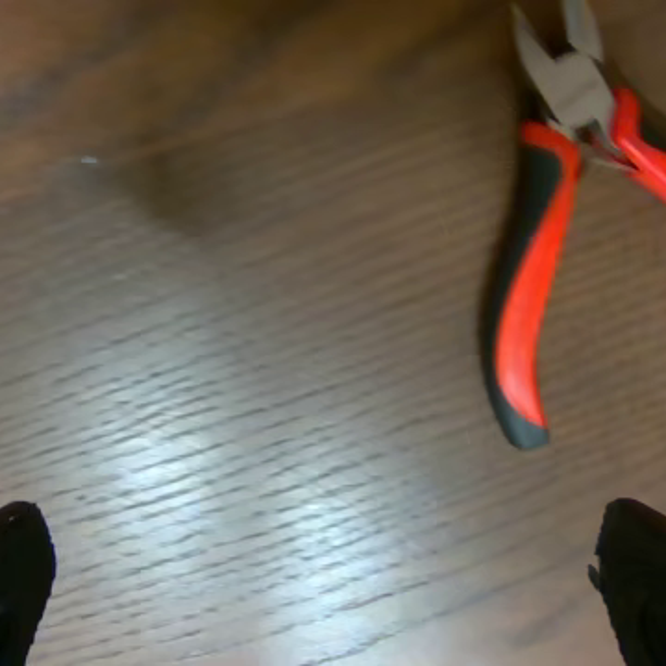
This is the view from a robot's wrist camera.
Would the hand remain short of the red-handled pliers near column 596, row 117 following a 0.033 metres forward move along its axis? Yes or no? yes
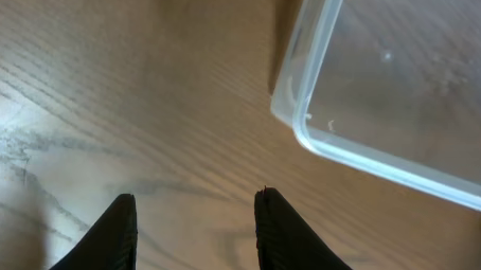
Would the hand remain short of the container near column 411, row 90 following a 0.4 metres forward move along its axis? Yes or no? no
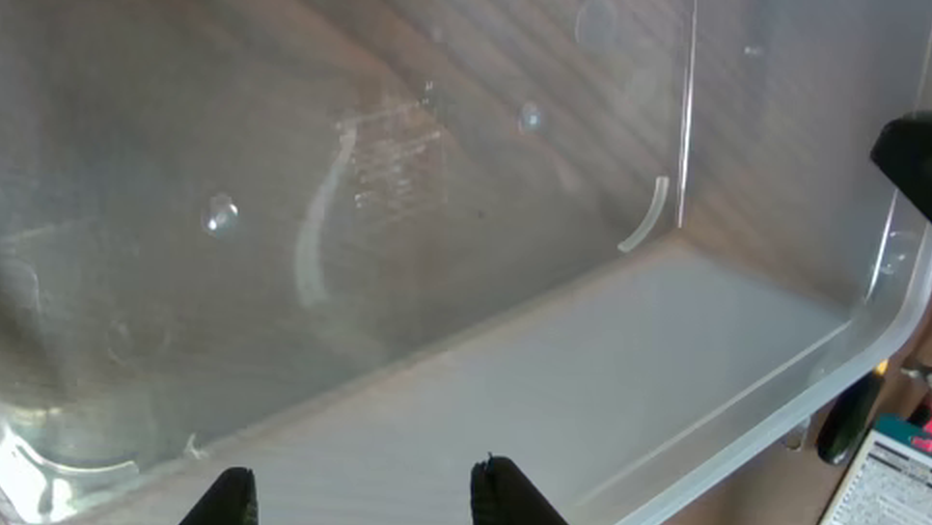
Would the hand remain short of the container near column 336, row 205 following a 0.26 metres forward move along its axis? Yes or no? no
